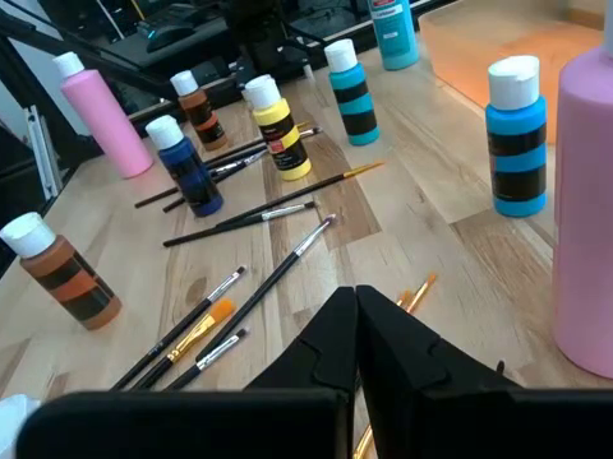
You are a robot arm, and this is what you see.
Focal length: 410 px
1. Suppose the fingertips of the gripper sit at the origin. Along the camera axes, x forward, y left, z up, where is the yellow bottle, in m?
(0.257, 0.055, 0.125)
